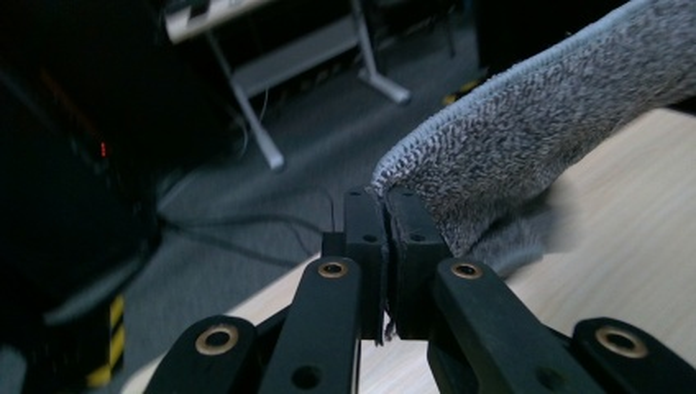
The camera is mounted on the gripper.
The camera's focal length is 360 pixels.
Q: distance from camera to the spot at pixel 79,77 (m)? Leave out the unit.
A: 1.417
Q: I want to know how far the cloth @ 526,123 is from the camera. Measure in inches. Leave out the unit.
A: 5.0
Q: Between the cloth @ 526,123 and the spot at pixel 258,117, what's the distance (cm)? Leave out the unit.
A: 205.0
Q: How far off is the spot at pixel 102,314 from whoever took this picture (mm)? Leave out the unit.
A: 1377
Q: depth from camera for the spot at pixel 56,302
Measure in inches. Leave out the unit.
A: 53.9
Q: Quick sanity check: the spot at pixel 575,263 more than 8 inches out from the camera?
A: Yes.
